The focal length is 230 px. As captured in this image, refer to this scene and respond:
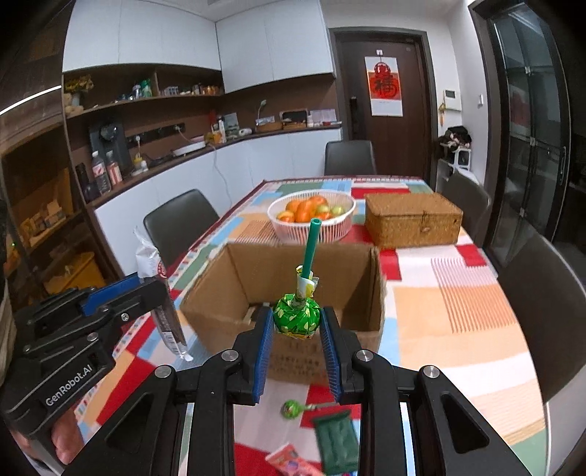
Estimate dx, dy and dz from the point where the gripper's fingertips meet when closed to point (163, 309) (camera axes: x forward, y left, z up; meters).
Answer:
(0.004, 0.093, -0.003)

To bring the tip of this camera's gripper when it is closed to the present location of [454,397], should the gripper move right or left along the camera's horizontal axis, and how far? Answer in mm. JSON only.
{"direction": "right", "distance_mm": 50}

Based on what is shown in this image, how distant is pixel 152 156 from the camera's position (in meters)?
1.37

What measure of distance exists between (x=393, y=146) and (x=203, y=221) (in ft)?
6.70

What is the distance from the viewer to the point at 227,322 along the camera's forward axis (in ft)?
0.72

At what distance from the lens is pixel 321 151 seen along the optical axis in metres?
1.84

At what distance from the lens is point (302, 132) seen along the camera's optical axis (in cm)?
177.8

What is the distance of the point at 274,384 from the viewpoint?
0.29 m

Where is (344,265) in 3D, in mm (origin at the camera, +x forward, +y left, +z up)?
(320, -68, -19)

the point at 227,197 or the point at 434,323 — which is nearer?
the point at 434,323

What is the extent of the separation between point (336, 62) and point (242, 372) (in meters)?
2.26

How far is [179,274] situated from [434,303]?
0.62 metres

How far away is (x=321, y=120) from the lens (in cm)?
187.8

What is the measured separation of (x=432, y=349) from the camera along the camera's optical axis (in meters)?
0.29

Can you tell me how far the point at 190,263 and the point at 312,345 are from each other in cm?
50.5

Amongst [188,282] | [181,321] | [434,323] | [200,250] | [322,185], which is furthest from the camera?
[322,185]

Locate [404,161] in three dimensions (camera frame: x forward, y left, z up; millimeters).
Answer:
(2097, -1167, 982)

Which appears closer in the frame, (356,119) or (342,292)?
(342,292)

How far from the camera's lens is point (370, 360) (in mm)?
72

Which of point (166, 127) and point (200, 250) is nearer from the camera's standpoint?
point (200, 250)

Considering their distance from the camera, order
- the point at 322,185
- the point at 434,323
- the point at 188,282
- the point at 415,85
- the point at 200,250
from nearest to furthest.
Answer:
the point at 434,323 → the point at 188,282 → the point at 200,250 → the point at 322,185 → the point at 415,85

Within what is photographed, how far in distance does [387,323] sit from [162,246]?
34.03 inches

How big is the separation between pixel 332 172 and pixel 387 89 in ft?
4.06

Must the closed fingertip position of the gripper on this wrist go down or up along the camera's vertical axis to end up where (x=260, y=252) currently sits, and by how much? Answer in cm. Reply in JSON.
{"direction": "up", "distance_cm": 3.6}

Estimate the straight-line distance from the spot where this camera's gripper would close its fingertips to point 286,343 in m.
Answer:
0.10

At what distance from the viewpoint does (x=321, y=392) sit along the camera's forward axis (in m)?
0.27

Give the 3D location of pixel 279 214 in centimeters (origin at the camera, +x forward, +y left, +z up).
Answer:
(67.8, 5.0, 11.5)
